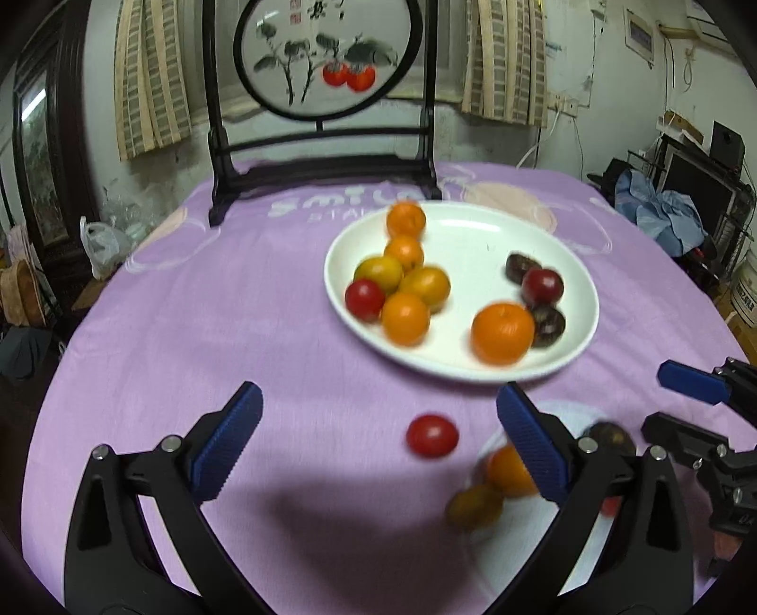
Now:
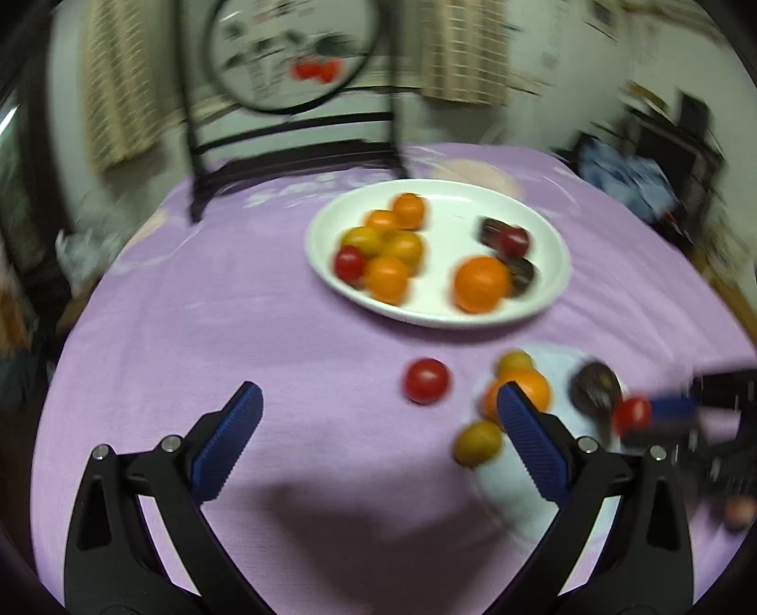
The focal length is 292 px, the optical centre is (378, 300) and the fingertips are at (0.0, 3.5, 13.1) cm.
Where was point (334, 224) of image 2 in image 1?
[355, 246]
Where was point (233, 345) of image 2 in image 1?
[236, 368]
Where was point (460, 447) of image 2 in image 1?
[457, 509]
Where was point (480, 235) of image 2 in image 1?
[507, 272]
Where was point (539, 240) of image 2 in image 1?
[568, 282]
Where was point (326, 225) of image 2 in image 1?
[347, 247]
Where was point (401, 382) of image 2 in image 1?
[406, 436]
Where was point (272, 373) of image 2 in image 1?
[275, 404]
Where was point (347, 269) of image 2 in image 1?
[362, 304]
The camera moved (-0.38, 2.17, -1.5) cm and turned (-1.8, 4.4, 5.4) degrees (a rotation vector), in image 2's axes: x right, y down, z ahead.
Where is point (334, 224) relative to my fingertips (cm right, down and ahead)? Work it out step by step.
In image 1: (355, 246)
Lens distortion: too large to triangulate
Depth ≈ 30.3 cm
Right of the camera ≈ -4.7 cm
Down from the camera ≈ -8.2 cm
From the fingertips = (right, down, depth) - fingertips = (-4.7, -8.2, 30.3) - (0.0, 3.5, 13.1) = (-4.7, -11.7, 17.2) cm
Between the fingers? no
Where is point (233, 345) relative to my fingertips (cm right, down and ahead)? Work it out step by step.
In image 1: (236, 368)
Lens distortion: too large to triangulate
Depth ≈ 20.7 cm
Right of the camera ≈ -11.4 cm
Down from the camera ≈ 3.5 cm
From the fingertips = (right, down, depth) - fingertips = (-11.4, 3.5, 20.7) - (0.0, 3.5, 13.1) = (-11.4, 0.0, 7.6) cm
Between the fingers? no
